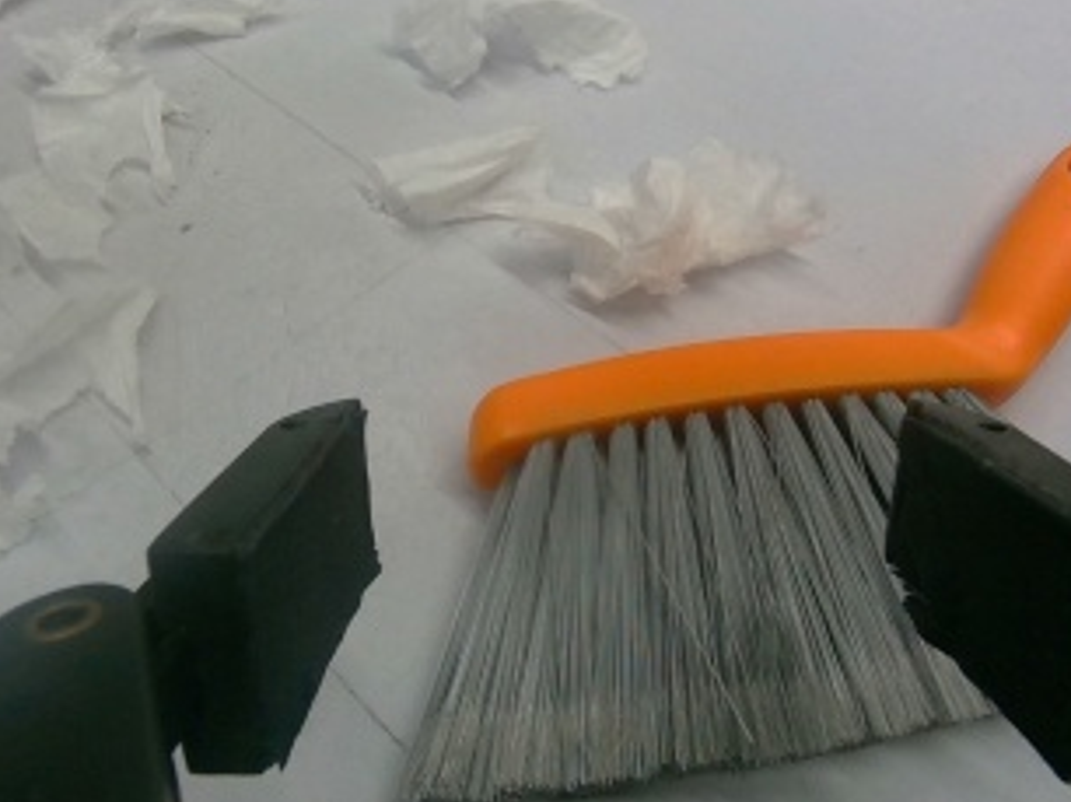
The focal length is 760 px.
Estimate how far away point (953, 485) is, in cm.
8.3
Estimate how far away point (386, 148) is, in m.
0.21
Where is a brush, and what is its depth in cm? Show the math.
Location: (684, 639)
Edge pixels: (716, 344), (883, 737)
Size in pixels = sqrt((883 - 716)^2 + (737 - 344)^2) = 427 px
True size ≈ 7.5 cm
Depth = focal length * true size / size in pixels = 760 * 7.5 / 427 = 13.3 cm
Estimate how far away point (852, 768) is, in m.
0.13
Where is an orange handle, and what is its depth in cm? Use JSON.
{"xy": [978, 355], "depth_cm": 15.9}
